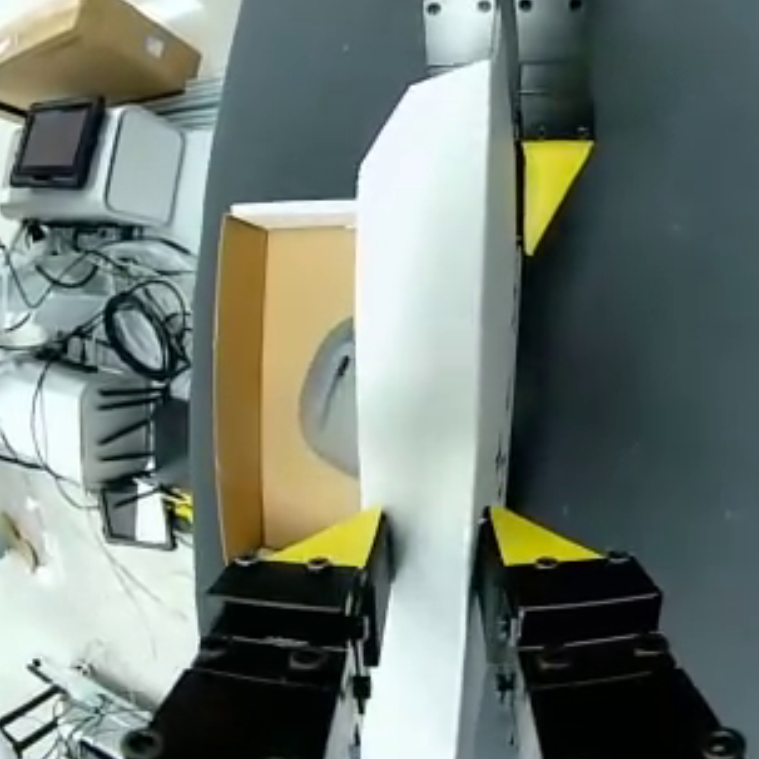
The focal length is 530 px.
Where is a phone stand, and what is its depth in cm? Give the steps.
Pixel: (326, 382)
Edge pixels: (328, 331), (328, 464)
Size in pixels = 464 - 331 = 133 px
Actual size ≈ 7.0 cm
Depth = focal length * actual size / size in pixels = 530 * 7.0 / 133 = 27.9 cm
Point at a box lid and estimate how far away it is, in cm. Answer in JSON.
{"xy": [434, 452], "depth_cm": 12.6}
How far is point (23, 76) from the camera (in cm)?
85.5
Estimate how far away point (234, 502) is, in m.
0.260
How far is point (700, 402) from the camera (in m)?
0.241
